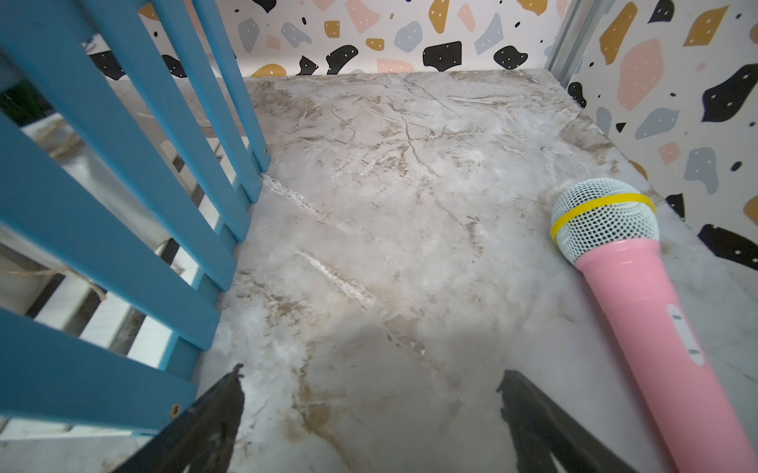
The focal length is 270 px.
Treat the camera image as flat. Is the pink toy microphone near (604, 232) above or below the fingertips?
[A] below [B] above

[B]

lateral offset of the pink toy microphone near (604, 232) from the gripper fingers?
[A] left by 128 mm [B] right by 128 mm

[B]

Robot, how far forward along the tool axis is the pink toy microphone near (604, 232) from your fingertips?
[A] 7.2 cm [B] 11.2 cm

[A]

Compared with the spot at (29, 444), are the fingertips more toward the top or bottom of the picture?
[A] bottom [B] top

[B]

